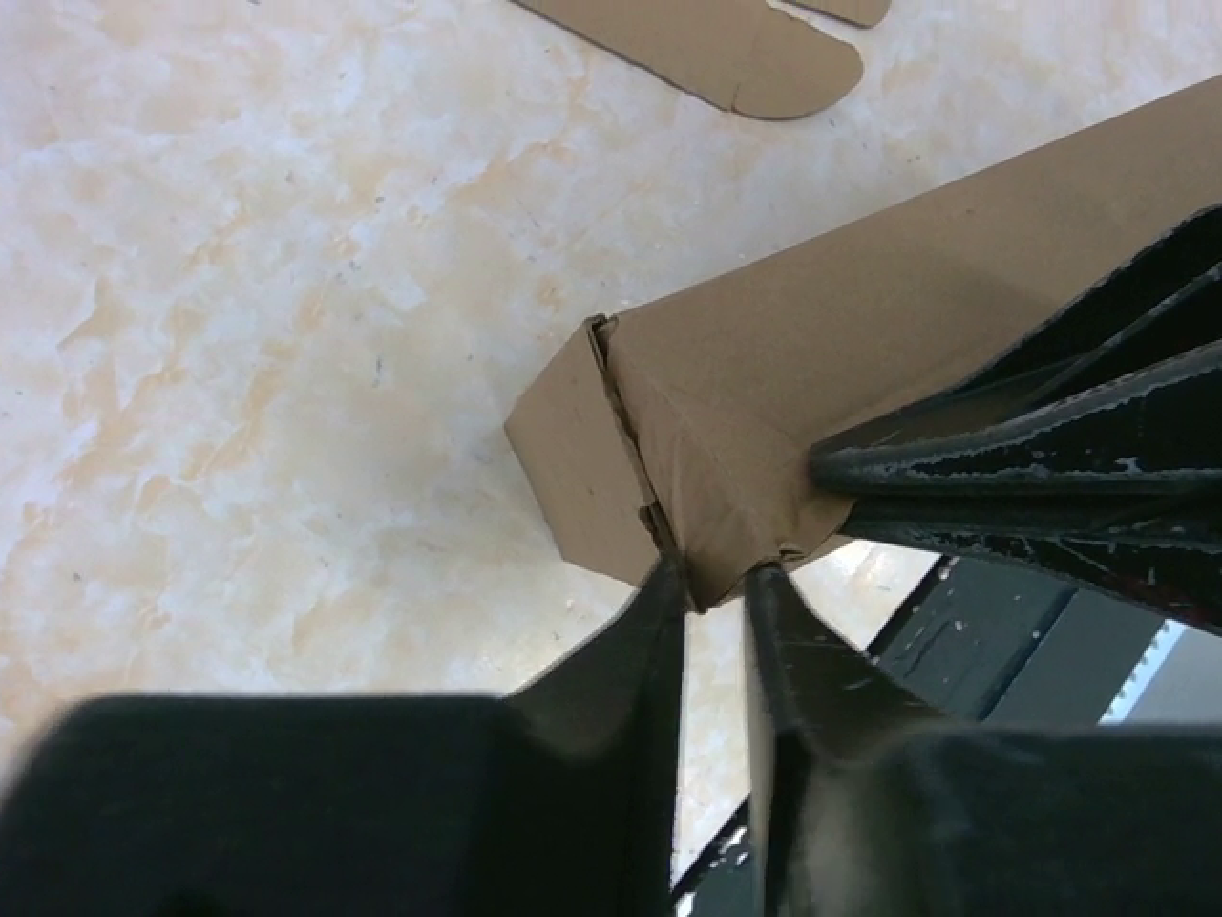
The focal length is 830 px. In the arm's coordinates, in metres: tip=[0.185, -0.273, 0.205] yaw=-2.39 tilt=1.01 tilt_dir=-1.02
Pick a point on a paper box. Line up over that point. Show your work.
Paper box: pixel (667, 421)
Going straight down, the gripper lands at: (581, 557)
Error right in the image ≈ -0.011 m, ignoring height (the point only appears right of the landing spot because of the viewpoint)
Error up in the image ≈ 0.025 m
Image right, in the arm's axes = (cos(yaw), sin(yaw)) = (cos(-2.39), sin(-2.39)) = (-0.731, -0.683)
Image up, in the arm's axes = (-sin(yaw), cos(yaw)) = (0.683, -0.731)
Move = error right × image right + error up × image up = -0.011 × (-0.731, -0.683) + 0.025 × (0.683, -0.731) = (0.025, -0.011) m
Target = tip + move = (0.185, -0.273) + (0.025, -0.011) = (0.210, -0.284) m
Distance to move = √(0.025² + (-0.011)²) = 0.027 m
Lined up to begin with (within 0.02 m)? 0.027 ≥ 0.02, so no
